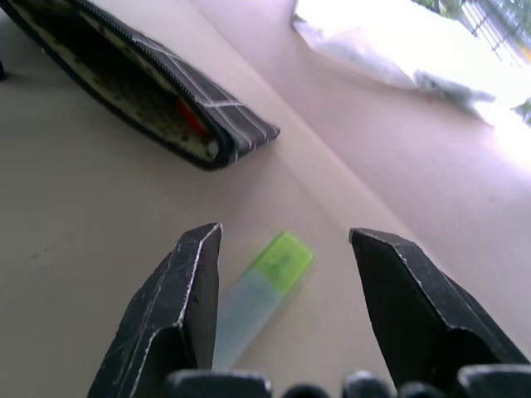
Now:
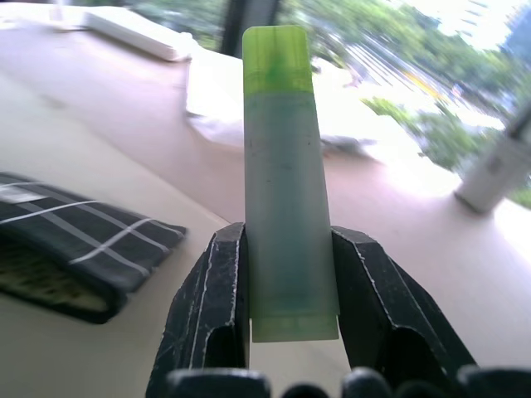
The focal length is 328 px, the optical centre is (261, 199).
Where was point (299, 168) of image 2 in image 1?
moved
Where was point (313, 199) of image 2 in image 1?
moved
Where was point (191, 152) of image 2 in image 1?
[292, 58]
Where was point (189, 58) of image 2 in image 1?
out of view
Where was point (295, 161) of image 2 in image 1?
moved
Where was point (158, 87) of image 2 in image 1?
out of view
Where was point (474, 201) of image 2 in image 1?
out of view
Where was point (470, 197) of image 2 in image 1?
out of view
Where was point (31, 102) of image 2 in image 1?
out of view
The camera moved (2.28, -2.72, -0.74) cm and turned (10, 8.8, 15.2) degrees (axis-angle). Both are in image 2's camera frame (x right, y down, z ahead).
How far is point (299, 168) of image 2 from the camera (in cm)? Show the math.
In image 1: it moved, so can't triangulate
Depth: about 9.3 cm
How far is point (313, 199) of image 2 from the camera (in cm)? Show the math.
In image 1: it moved, so can't triangulate
Depth: about 9.1 cm
